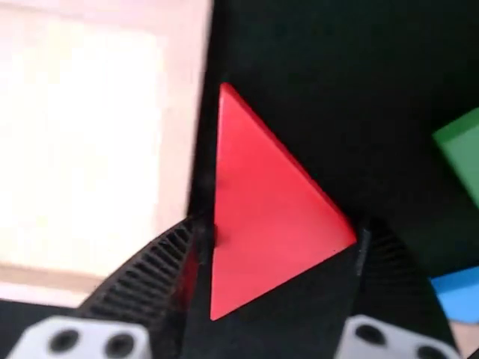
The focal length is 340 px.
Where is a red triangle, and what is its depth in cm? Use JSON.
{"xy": [280, 226], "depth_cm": 11.5}
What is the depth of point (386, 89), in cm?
9.4
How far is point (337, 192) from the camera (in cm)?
11.3
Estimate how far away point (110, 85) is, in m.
0.098
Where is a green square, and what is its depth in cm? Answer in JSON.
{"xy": [458, 138], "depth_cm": 9.2}
